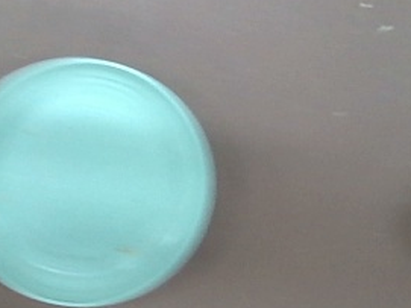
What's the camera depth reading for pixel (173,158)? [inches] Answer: That's 18.5 inches.
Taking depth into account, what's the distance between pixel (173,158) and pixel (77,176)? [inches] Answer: About 3.1 inches apart.
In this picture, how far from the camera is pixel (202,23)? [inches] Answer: 18.1 inches or so.
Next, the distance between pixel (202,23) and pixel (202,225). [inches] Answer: 6.4 inches
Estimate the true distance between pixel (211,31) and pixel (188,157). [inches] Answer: It's about 3.9 inches.
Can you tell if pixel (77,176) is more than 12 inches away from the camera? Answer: yes
